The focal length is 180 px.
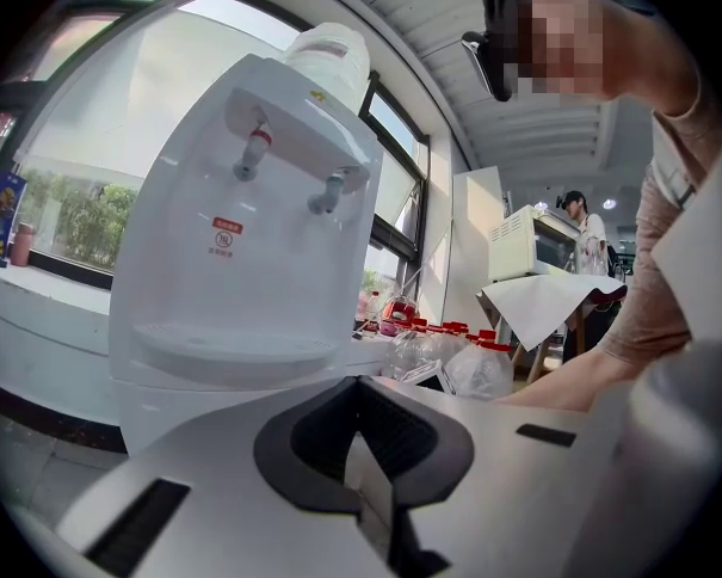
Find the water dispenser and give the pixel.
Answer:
(244, 228)

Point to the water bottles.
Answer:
[452, 352]

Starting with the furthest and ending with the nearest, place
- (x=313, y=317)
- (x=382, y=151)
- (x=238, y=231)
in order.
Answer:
(x=382, y=151), (x=313, y=317), (x=238, y=231)

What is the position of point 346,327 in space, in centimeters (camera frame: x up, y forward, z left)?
(-6.0, 27.5, 2.2)

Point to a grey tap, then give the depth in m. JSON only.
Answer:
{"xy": [329, 195], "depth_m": 0.219}

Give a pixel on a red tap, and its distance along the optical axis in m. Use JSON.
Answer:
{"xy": [252, 152], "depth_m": 0.143}

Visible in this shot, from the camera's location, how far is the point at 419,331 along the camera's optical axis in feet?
2.386

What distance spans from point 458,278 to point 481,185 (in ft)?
2.727

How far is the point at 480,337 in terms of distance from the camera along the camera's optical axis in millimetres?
590

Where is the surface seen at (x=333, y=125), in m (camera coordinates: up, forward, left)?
(0.249, 0.220, 0.040)

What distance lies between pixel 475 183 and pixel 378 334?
1.491m

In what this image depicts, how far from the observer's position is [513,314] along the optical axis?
0.506m

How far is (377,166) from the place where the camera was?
297 millimetres

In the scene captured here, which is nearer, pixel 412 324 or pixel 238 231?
pixel 238 231

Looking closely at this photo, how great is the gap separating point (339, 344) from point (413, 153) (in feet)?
7.446

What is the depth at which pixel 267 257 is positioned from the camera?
0.210m

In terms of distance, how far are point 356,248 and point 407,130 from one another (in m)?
2.237

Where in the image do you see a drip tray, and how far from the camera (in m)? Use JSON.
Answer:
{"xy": [232, 348], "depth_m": 0.142}

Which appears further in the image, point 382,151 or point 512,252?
point 512,252

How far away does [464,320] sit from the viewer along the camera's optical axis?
3.986 feet

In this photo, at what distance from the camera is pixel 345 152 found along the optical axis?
240 millimetres

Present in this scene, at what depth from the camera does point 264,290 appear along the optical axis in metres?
0.208
